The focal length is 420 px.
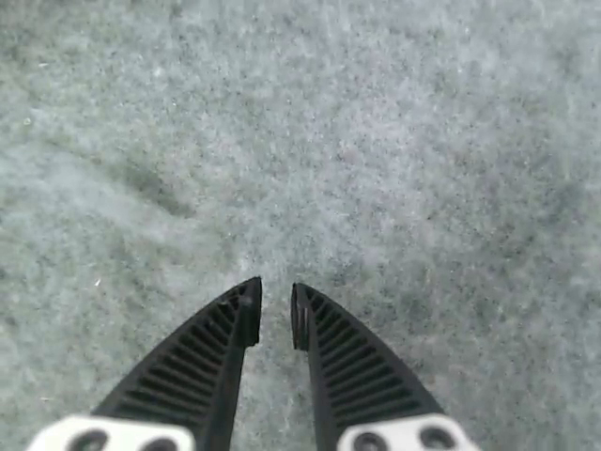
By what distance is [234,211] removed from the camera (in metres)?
0.162

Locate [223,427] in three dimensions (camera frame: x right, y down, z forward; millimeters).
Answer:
(-19, 44, 94)

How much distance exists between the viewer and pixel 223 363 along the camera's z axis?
0.100 meters

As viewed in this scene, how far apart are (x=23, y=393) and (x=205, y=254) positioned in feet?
0.248

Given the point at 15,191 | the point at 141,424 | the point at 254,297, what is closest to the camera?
the point at 141,424

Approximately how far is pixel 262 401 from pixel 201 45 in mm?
141

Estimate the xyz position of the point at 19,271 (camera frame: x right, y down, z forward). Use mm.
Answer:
(-104, 16, 151)

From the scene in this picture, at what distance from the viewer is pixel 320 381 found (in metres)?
0.093

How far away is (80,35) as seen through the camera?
0.563 feet

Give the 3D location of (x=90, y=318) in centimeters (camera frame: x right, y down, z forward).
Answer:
(-7.8, 3.3, 15.1)

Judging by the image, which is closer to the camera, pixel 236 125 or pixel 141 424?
pixel 141 424

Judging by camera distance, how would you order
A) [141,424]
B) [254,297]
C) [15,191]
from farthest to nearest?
1. [15,191]
2. [254,297]
3. [141,424]

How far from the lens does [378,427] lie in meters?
0.078

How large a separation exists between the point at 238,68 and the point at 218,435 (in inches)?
5.45

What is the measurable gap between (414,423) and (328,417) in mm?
17

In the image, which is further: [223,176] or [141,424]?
[223,176]

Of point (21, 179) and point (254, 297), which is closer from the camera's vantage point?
point (254, 297)

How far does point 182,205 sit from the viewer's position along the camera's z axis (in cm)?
16.1

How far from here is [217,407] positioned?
0.293ft

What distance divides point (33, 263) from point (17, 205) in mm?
23

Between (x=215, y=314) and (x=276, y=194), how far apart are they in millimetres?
62

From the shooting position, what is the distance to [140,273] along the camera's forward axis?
0.509ft

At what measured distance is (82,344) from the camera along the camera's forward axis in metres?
0.149
